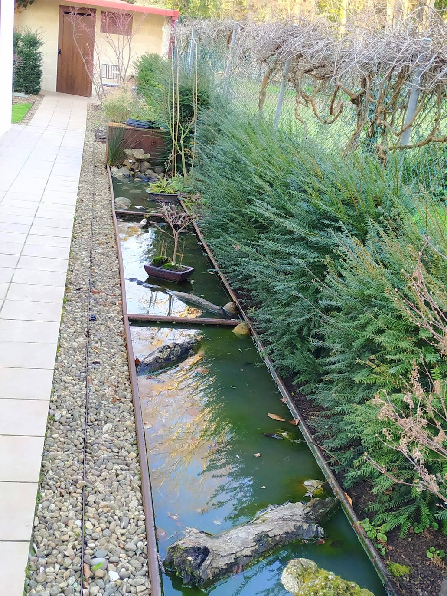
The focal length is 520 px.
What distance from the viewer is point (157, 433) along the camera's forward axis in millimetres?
3188

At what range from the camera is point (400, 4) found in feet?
15.9

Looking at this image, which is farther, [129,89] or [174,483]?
[129,89]

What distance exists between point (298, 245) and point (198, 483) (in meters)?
2.04

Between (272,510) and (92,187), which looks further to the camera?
(92,187)

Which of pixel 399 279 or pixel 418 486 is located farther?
pixel 399 279

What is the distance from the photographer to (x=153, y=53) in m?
18.2

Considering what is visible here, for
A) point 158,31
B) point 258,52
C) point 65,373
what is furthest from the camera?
point 158,31

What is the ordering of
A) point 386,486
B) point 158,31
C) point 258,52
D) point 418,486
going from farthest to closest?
point 158,31 > point 258,52 > point 386,486 > point 418,486

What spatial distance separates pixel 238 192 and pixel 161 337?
1.96m

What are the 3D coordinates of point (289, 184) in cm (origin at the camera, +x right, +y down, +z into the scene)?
(59, -102, 466)

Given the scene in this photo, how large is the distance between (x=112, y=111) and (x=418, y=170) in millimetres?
8412

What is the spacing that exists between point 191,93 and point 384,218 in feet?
22.1

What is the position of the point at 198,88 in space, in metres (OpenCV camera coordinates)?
(-0.45, -3.76, 9.25)

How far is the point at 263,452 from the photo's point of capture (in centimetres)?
320

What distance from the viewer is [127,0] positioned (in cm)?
2388

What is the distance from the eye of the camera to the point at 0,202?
22.0 feet

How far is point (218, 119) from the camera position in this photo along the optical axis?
305 inches

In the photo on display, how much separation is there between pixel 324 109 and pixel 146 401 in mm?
4459

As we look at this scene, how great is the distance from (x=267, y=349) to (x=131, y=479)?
1664 mm

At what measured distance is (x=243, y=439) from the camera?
329 centimetres

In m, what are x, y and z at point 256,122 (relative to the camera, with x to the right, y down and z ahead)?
(0.42, -2.19, 6.44)

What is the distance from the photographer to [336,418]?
10.3ft
